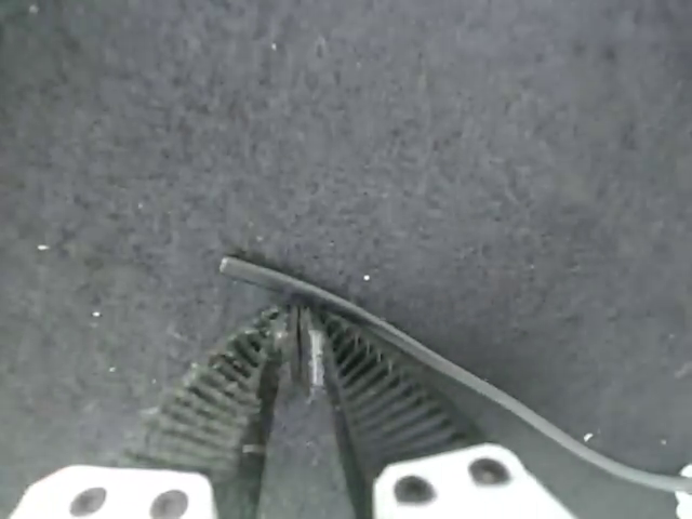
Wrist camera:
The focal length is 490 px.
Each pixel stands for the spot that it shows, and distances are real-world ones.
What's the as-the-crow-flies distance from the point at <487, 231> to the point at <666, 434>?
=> 81 mm
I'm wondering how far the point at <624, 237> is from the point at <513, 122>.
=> 41 mm
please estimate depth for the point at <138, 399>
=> 123 mm
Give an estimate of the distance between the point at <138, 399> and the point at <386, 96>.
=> 94 mm
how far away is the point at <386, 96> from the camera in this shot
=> 106 mm
